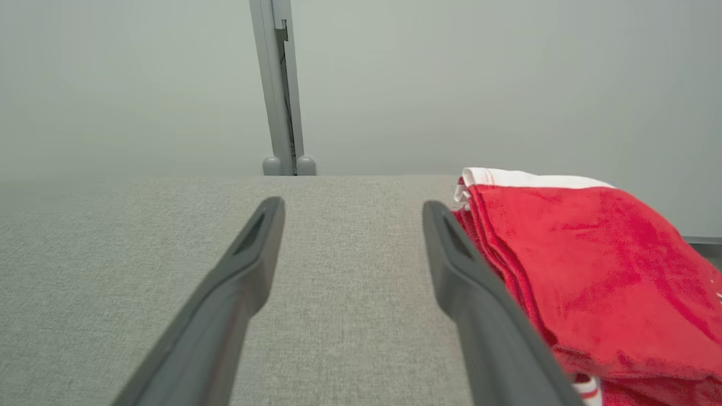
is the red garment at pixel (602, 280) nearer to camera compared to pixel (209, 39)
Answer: Yes.
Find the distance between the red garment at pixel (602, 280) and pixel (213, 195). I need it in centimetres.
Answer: 36.5 cm.
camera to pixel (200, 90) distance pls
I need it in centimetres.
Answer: 63.7 cm.
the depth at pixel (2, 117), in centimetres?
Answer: 67.7 cm.
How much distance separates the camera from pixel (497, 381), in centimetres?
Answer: 6.2 cm.
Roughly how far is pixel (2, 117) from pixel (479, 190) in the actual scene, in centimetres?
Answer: 94.3 cm.
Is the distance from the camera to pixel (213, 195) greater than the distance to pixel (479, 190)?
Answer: Yes.
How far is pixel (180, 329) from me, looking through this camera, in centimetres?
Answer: 6.5 cm.
